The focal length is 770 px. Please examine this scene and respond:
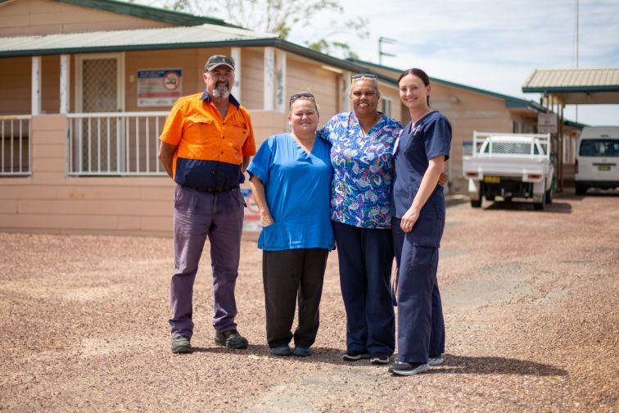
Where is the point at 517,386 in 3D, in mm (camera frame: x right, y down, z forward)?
(1232, 1067, 4574)

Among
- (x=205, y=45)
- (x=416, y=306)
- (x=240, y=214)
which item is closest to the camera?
(x=416, y=306)

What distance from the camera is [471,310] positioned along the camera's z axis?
726cm

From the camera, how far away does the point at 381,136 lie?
516 cm

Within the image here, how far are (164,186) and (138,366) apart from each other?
8.20 m

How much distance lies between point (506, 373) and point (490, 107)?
23.4 m

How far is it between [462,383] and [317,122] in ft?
6.69

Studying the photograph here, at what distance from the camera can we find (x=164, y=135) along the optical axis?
5652 mm

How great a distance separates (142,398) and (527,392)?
2.22 m

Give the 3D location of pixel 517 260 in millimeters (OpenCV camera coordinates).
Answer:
(2820, 729, 10469)

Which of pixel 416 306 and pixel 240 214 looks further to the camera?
pixel 240 214

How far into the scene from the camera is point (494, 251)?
37.6 feet

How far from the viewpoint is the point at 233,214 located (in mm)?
5793

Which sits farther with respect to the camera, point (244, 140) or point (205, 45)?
point (205, 45)

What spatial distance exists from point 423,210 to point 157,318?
312 cm

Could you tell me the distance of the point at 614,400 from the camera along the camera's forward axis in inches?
169

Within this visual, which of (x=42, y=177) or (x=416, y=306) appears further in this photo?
(x=42, y=177)

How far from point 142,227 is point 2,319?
6642 millimetres

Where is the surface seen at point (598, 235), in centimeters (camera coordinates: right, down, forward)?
(493, 50, 1313)

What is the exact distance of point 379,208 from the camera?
514 centimetres

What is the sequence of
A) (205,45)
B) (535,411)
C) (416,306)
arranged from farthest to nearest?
(205,45)
(416,306)
(535,411)

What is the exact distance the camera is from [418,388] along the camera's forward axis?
4.59m

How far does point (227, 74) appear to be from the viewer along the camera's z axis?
5.66m
